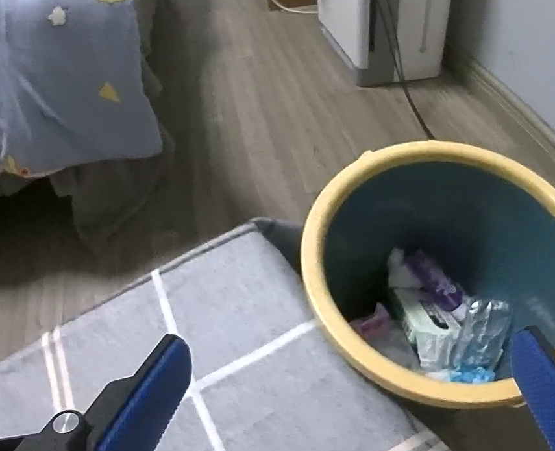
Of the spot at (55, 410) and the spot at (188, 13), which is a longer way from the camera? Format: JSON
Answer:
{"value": "spot at (188, 13)"}
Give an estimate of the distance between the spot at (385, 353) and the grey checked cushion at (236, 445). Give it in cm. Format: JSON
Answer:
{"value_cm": 20.5}
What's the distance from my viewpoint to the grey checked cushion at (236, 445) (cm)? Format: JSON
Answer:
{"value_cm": 25.6}
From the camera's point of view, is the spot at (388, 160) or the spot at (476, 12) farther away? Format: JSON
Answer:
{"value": "spot at (476, 12)"}
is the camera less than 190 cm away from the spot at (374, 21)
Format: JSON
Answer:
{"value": true}
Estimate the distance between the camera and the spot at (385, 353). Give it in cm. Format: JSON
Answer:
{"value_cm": 39.9}
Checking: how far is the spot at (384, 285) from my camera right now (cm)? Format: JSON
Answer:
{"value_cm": 47.7}
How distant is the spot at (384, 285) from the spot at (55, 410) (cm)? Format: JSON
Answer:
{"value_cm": 39.3}
